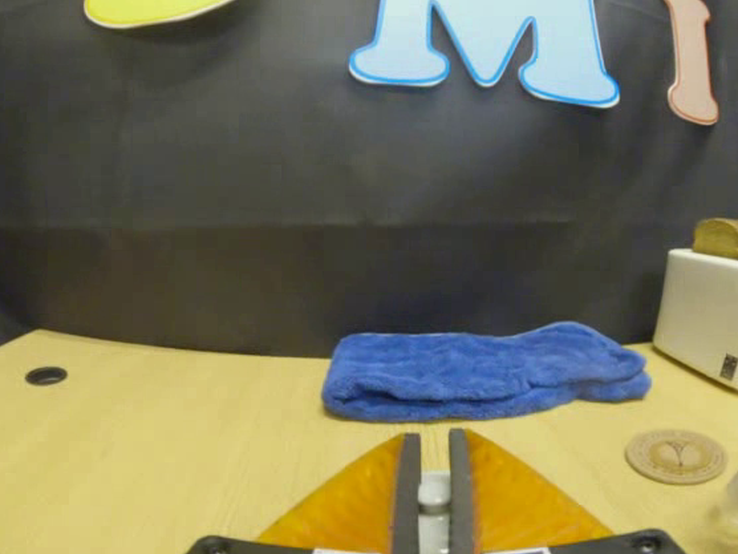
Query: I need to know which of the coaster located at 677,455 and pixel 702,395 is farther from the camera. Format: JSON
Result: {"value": "pixel 702,395"}
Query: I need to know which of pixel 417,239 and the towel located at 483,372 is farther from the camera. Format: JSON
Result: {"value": "pixel 417,239"}
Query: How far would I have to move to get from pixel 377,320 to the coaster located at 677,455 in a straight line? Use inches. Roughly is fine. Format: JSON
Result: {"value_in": 16}
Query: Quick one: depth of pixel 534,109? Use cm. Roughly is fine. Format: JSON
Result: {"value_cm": 49}
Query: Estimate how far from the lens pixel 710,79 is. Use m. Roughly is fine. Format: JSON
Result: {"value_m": 0.48}
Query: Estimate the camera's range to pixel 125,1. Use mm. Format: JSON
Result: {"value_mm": 401}
